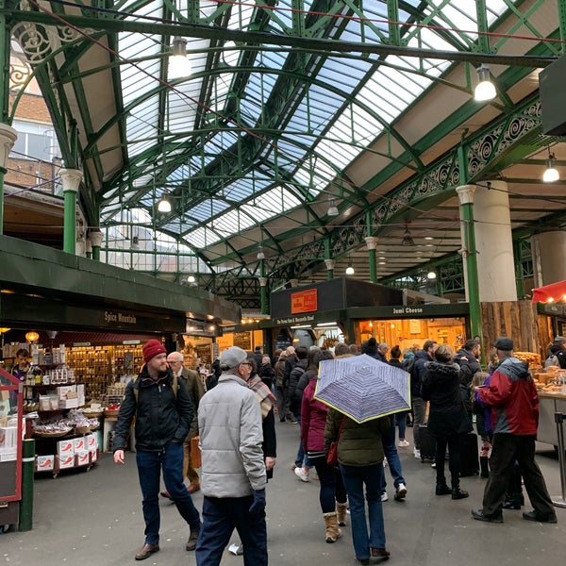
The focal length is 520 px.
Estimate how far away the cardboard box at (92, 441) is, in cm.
786.3
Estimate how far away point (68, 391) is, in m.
7.799
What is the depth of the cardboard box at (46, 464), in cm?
730.1
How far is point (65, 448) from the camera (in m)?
7.441
